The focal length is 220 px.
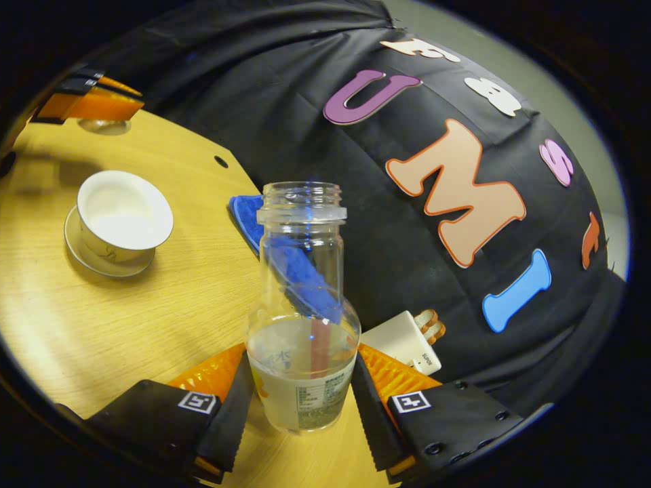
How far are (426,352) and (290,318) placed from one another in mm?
340

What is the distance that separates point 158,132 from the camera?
0.359 metres

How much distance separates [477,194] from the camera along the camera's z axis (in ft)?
1.513

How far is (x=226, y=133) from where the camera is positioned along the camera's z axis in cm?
67.2

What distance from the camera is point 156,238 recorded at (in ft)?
0.467

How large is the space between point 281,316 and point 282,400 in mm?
62

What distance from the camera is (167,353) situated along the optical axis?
0.425ft

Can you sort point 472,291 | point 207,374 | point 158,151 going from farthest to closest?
point 472,291 > point 158,151 > point 207,374

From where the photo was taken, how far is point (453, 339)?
0.486 metres

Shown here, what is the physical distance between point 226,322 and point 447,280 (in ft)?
1.690

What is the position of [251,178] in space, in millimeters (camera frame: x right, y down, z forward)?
(-240, -249, 661)

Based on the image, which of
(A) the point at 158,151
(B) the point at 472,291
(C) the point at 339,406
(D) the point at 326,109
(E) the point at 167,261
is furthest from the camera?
(D) the point at 326,109

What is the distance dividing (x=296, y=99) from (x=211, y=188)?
1.604ft

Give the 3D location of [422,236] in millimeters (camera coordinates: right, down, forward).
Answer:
(248, -21, 513)

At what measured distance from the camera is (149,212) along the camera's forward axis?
14.8cm

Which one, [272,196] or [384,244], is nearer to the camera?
[272,196]

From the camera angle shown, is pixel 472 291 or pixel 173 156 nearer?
pixel 173 156

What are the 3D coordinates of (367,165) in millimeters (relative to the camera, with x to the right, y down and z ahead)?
(118, -240, 546)

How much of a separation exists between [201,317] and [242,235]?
238mm

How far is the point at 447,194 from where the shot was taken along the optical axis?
48.7cm

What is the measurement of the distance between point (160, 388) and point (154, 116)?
0.745 metres

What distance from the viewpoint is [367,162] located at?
1.792ft

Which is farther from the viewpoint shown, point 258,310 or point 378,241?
point 378,241
